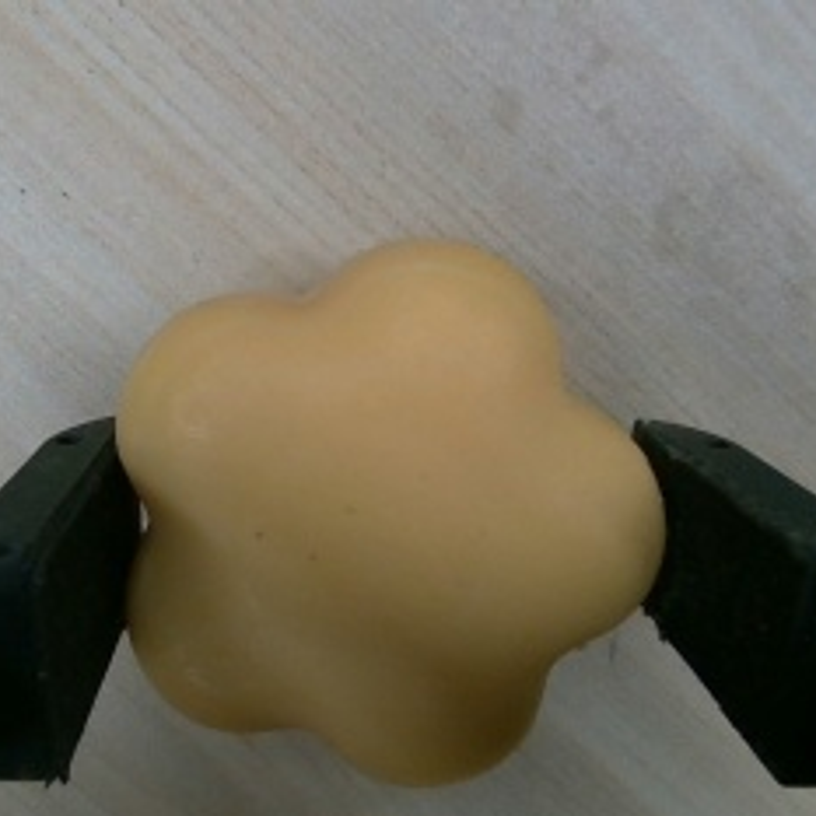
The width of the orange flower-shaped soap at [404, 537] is 58 millimetres.
